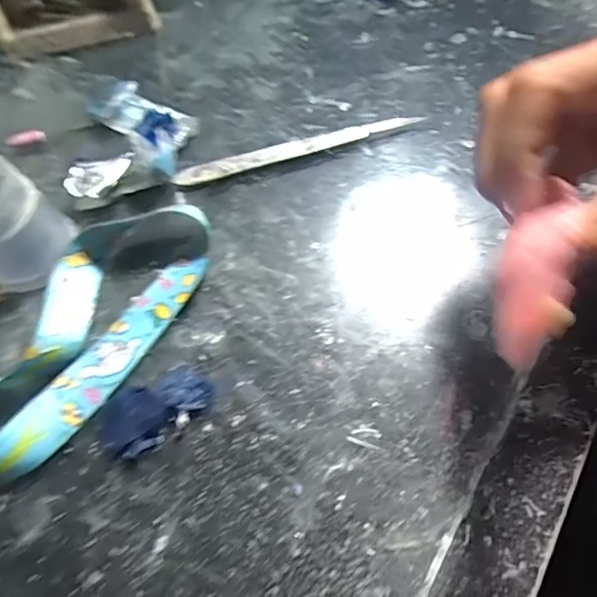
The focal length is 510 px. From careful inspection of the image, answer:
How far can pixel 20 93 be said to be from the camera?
302 millimetres

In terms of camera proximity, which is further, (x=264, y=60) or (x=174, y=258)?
(x=264, y=60)

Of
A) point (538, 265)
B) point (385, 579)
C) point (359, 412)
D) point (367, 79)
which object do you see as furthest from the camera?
point (367, 79)

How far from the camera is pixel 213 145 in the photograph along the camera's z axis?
0.912 ft

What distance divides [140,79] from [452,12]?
19.1 cm

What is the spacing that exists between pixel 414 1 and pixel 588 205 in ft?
0.73

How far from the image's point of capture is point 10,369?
224mm

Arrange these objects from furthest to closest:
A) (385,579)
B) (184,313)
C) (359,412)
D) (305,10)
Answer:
(305,10)
(184,313)
(359,412)
(385,579)

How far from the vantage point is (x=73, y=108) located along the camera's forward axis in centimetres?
29.1

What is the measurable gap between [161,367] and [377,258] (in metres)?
0.11

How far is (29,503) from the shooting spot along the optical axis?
199 millimetres

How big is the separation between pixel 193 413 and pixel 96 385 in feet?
0.14

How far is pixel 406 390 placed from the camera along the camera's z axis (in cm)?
21.2

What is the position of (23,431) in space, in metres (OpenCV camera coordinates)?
(-0.106, 0.051, 0.198)

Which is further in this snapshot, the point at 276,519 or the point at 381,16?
the point at 381,16

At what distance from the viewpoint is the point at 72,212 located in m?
0.26

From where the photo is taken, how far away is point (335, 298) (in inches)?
9.20

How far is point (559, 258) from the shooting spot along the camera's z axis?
0.478 feet

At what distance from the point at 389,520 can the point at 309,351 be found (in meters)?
0.07

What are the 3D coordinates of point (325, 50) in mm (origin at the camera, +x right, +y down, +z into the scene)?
(16, -146, 304)

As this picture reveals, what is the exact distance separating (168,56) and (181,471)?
0.793ft

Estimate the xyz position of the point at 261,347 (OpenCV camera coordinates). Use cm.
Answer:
(-1.6, 2.1, 22.4)

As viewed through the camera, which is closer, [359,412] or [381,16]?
[359,412]
